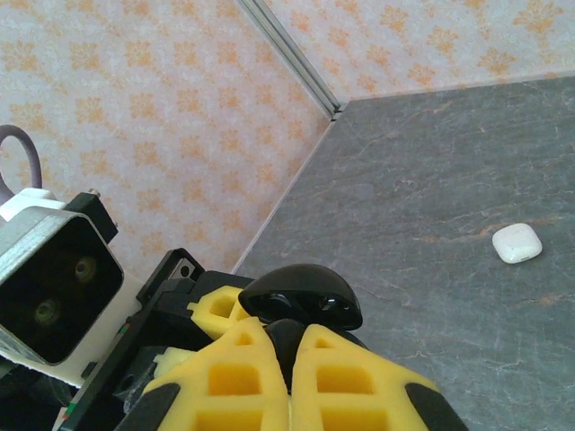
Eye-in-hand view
i need the depth for the spot at pixel (x=249, y=268)
75 centimeters.
Is the spot at pixel (x=38, y=126) farther from the camera than the spot at pixel (x=262, y=245), or is it the other way around?
The spot at pixel (x=262, y=245).
Give me the depth of the spot at pixel (x=511, y=40).
53 centimeters.
How far is the spot at pixel (x=441, y=107) from where the picture was taken?
65 centimeters.
How far into the scene is the spot at pixel (x=125, y=409), counting from the camera?
12 centimeters.
